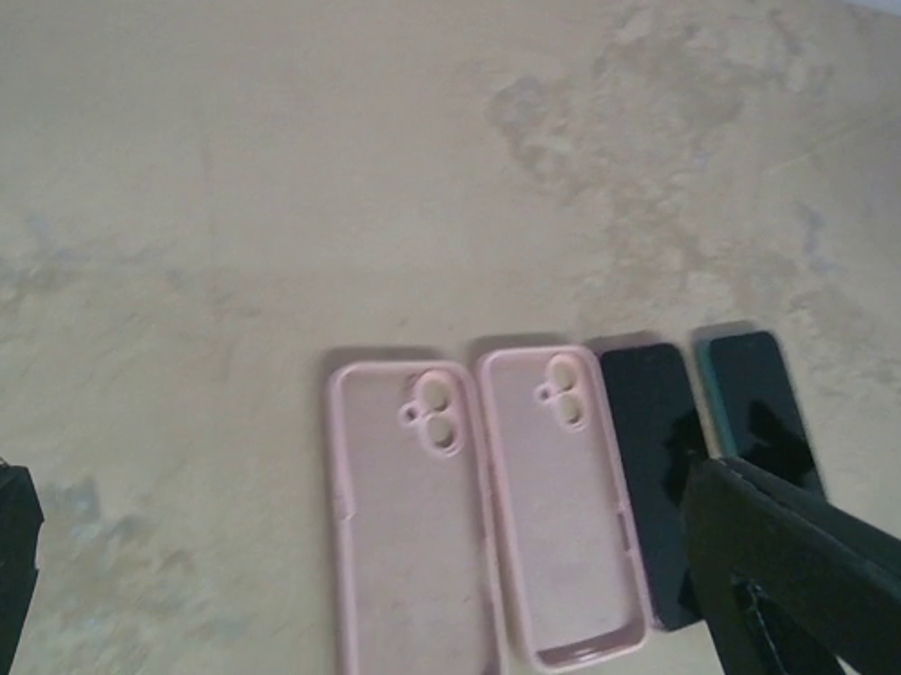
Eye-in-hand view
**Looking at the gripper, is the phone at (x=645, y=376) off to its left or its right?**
Right.

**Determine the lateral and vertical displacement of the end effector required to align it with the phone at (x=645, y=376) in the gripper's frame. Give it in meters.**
0.165 meters to the right / 0.165 meters down.

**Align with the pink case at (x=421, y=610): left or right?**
Right.

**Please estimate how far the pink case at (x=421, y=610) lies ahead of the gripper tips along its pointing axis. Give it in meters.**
About 0.144 meters.

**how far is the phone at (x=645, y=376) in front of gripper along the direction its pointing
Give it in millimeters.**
About 260 millimeters.

